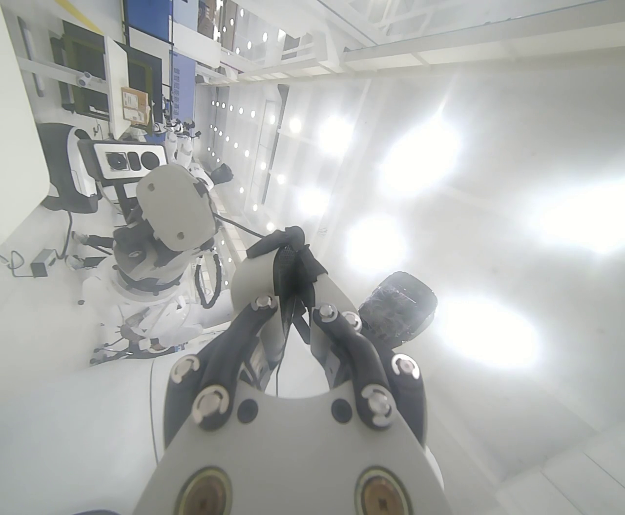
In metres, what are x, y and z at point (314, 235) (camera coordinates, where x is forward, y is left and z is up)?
(4.625, -0.301, 0.434)

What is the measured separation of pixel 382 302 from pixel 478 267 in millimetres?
2404

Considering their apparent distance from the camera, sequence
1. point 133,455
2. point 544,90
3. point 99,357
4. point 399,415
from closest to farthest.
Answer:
point 399,415 < point 133,455 < point 544,90 < point 99,357

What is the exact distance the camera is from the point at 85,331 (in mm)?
2524

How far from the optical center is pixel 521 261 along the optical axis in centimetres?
206.1

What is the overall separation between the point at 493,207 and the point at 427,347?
176.5cm

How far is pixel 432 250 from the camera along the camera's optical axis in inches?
105.67

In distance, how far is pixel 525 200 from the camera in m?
2.04

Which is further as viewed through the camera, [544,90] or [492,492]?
[492,492]

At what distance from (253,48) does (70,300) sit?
22.607 feet

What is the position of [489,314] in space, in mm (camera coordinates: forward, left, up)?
(2252, -1956, -606)

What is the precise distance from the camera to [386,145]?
10.605 feet

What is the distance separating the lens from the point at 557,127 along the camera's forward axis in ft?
6.26

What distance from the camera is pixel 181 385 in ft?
0.23

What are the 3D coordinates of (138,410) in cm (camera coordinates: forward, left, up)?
(31.0, 23.0, -22.1)

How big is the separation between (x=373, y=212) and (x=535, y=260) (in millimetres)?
1891

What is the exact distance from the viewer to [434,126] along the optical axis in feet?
8.89

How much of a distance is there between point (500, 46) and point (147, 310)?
3642mm

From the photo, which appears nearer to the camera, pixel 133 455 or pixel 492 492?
pixel 133 455

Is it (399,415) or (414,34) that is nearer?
(399,415)

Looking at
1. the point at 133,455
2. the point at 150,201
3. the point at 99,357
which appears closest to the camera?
the point at 150,201

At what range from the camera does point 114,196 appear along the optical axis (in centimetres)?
22.7

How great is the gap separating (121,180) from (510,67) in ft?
11.61
